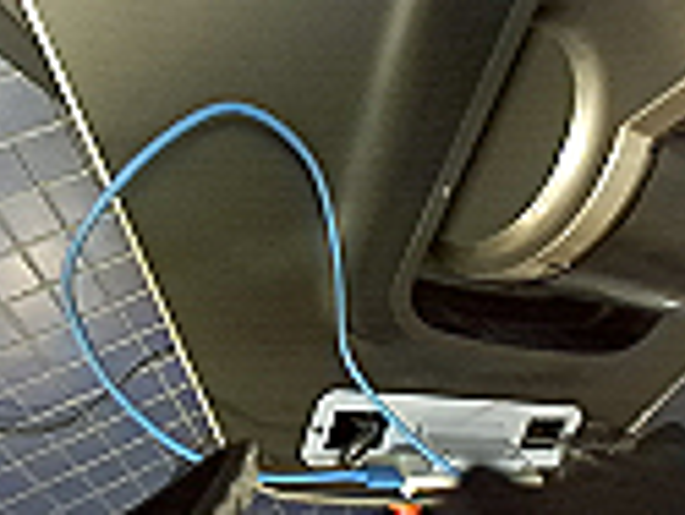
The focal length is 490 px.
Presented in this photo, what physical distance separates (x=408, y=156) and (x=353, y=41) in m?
0.057

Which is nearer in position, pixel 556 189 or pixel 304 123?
pixel 556 189

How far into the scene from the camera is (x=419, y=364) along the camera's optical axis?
296 millimetres

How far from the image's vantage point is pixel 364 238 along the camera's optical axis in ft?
0.814

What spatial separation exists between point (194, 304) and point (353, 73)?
13.0cm

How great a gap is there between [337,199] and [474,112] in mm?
73

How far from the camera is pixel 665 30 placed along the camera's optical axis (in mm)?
171

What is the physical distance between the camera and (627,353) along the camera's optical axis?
327 mm

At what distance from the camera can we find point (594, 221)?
18.7 centimetres

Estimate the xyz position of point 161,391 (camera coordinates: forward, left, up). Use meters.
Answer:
(0.631, 0.239, -0.178)

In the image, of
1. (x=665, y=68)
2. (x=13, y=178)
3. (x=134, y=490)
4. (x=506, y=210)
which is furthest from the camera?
(x=134, y=490)

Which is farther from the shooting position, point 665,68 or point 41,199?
point 41,199

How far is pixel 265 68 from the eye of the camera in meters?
0.215

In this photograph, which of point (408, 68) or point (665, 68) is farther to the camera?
point (408, 68)

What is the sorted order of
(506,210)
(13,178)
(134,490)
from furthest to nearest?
(134,490)
(13,178)
(506,210)

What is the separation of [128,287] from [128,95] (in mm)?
409

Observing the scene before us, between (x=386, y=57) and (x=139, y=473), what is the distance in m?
0.667

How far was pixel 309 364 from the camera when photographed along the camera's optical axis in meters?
0.268

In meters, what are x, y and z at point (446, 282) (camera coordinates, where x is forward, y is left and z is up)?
(0.324, -0.067, -0.016)

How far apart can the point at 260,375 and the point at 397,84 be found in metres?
0.161

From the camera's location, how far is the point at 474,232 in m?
0.221

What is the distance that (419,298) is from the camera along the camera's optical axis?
279mm

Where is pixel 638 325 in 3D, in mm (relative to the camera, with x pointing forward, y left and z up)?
(333, -194, -45)
